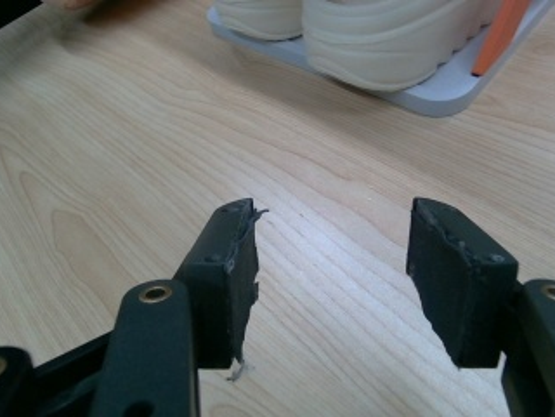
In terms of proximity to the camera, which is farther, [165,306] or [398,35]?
[398,35]

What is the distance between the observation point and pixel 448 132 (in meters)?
0.213

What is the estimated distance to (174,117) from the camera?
28.2 cm

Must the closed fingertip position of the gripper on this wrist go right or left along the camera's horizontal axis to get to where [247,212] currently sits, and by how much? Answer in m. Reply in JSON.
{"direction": "left", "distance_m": 0.024}

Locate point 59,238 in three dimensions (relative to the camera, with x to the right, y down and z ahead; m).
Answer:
(-0.135, 0.019, 0.243)

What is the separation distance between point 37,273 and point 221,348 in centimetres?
20.3

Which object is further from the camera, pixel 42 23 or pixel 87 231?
pixel 42 23

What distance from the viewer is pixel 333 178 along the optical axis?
0.215 meters

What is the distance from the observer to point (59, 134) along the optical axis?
1.002 ft

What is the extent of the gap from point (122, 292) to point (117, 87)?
19.3 centimetres

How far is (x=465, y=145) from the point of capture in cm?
20.5

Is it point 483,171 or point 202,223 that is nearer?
point 483,171

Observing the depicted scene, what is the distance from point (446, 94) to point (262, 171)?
11.7cm

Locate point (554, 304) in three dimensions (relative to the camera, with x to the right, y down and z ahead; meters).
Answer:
(0.047, 0.016, 0.061)

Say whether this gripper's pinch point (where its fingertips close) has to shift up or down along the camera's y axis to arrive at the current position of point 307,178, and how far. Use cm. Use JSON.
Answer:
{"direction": "up", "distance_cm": 2.4}

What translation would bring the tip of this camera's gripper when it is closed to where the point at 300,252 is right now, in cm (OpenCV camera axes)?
(-0.4, 1.6, 8.3)

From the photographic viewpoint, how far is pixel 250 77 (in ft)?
0.943

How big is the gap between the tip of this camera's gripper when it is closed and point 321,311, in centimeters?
7.6

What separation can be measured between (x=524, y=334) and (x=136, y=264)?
197 mm

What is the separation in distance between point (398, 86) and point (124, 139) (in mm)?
195

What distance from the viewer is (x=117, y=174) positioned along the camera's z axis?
0.863ft

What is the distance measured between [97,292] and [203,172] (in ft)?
0.299

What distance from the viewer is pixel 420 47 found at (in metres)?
0.203

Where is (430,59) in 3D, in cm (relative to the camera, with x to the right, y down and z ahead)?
(8.9, -8.6, 21.3)

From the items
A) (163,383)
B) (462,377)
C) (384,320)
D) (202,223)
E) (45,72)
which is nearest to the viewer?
(163,383)

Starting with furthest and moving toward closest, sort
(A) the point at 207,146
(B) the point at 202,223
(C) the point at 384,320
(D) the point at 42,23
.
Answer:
1. (D) the point at 42,23
2. (A) the point at 207,146
3. (B) the point at 202,223
4. (C) the point at 384,320

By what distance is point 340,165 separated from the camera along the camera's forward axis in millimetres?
219
